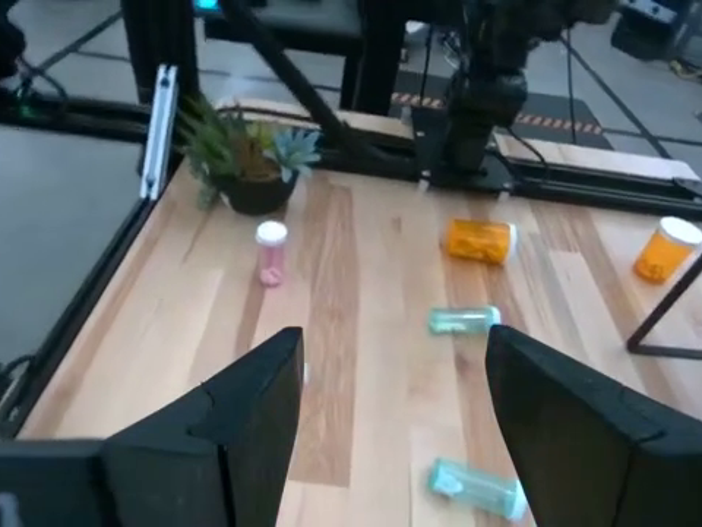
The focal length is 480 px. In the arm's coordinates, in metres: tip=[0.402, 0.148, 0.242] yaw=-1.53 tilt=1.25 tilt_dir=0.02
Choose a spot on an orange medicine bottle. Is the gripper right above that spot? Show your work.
Orange medicine bottle: pixel (481, 240)
Where the gripper would land: below the image
Offset right in the image: about 0.143 m
Offset up in the image: about 0.339 m
Image right, in the arm's axes = (cos(yaw), sin(yaw)) = (cos(-1.53), sin(-1.53)) = (0.041, -0.999)
Image up, in the arm's axes = (-sin(yaw), cos(yaw)) = (0.999, 0.041)
Move = offset right * image right + offset up * image up = 0.143 * (0.041, -0.999) + 0.339 * (0.999, 0.041) = (0.345, -0.129) m
Target = tip + move = (0.402, 0.148) + (0.345, -0.129) = (0.747, 0.019) m
Distance to move = sqrt(0.345^2 + (-0.129)^2) = 0.368 m
Lined up (within 0.02 m)? 0.368 >= 0.02, so no
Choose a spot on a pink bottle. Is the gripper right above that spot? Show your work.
Pink bottle: pixel (269, 233)
Where the gripper would land: below the image
Offset right in the image: about -0.072 m
Offset up in the image: about 0.272 m
Image right, in the arm's axes = (cos(yaw), sin(yaw)) = (cos(-1.53), sin(-1.53)) = (0.041, -0.999)
Image up, in the arm's axes = (-sin(yaw), cos(yaw)) = (0.999, 0.041)
Move = offset right * image right + offset up * image up = -0.072 * (0.041, -0.999) + 0.272 * (0.999, 0.041) = (0.269, 0.083) m
Target = tip + move = (0.402, 0.148) + (0.269, 0.083) = (0.671, 0.231) m
Distance to move = sqrt(0.269^2 + 0.083^2) = 0.282 m
Lined up (within 0.02 m)? 0.282 >= 0.02, so no
